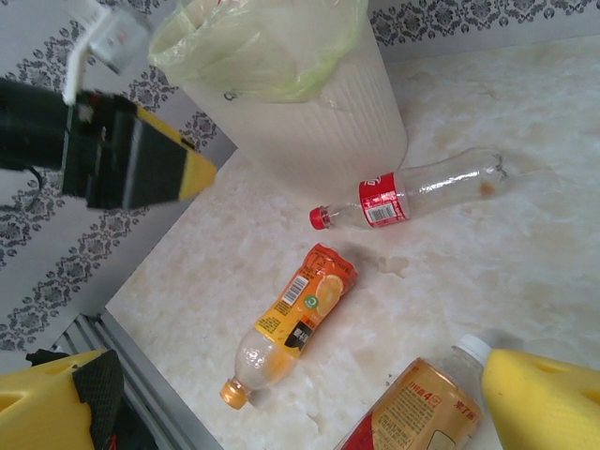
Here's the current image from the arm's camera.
Input: Let me know whether the spot at pixel (591, 301) is farther from the camera than 10 cm. Reply YES or NO.
Output: YES
Input: Camera-to-bin at (320, 122) range?
Output: 43.0 cm
Input: Compute the depth of the white cap at (475, 349) in camera coordinates.
Output: 29.9 cm
Input: From the camera, how far is the spot at pixel (362, 203)?
Output: 45.2 cm
